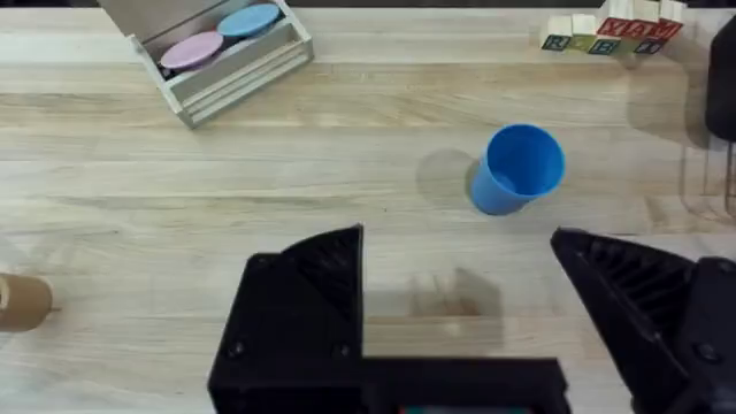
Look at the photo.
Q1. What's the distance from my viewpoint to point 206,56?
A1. 21.2 in.

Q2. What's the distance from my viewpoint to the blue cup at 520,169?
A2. 18.5 in.

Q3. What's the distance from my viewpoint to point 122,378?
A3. 18.4 in.

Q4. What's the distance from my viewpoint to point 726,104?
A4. 17.8 in.

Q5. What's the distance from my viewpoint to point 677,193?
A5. 19.5 in.

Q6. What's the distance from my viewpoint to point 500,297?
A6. 18.2 in.

